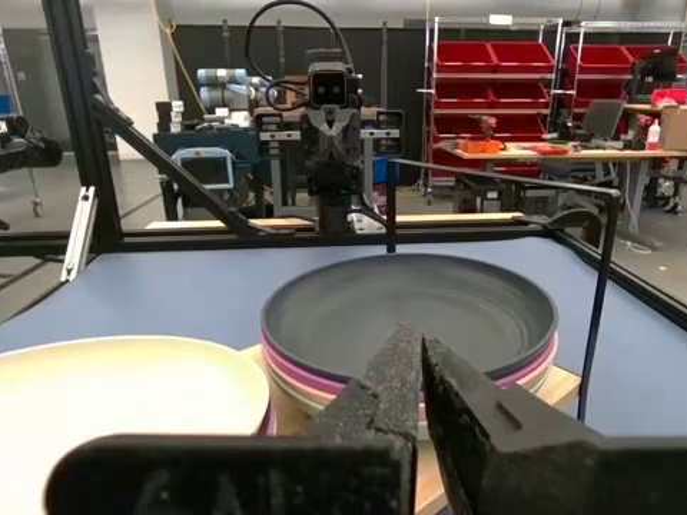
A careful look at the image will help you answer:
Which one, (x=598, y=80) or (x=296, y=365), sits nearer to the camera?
(x=296, y=365)

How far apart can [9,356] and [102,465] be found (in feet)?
1.007

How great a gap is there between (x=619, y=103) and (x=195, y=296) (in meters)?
3.752

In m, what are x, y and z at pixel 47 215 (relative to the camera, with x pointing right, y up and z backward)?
(-2.058, 0.294, -3.319)

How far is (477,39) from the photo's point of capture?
4311 mm

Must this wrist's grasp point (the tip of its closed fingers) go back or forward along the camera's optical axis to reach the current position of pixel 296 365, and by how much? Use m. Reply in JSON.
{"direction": "forward", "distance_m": 0.137}

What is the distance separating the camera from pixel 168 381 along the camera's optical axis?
28.2 centimetres

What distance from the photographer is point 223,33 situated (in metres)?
4.395

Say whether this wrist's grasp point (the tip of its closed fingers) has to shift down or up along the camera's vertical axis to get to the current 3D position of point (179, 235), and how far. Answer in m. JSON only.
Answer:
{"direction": "up", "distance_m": 0.056}

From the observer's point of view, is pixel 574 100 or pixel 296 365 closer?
pixel 296 365

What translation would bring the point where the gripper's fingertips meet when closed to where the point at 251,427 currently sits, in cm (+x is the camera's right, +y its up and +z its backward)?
(-6.1, -6.4, -12.0)

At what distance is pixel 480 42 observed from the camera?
4.234m

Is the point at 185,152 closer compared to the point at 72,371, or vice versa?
the point at 72,371

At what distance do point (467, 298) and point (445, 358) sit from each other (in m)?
0.279

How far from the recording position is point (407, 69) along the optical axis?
427.2 centimetres

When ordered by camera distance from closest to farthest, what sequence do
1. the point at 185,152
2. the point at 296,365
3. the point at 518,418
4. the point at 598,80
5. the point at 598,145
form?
the point at 518,418, the point at 296,365, the point at 185,152, the point at 598,145, the point at 598,80

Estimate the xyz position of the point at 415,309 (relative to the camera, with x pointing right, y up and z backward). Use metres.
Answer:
(0.056, -0.040, -0.353)

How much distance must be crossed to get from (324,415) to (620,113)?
158.88 inches

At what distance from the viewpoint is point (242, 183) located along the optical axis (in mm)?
2950

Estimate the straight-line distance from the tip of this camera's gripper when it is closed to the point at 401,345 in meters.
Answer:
0.016

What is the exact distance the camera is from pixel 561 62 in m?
4.247

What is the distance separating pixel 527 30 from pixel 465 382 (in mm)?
5084

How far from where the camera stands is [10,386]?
274 mm

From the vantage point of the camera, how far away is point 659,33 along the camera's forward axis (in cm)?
427.3

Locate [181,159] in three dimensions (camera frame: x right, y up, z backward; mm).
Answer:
(-907, 549, -2644)

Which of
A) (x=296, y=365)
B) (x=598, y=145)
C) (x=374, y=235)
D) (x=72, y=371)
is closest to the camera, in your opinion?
(x=296, y=365)

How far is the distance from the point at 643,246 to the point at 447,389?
12.630ft
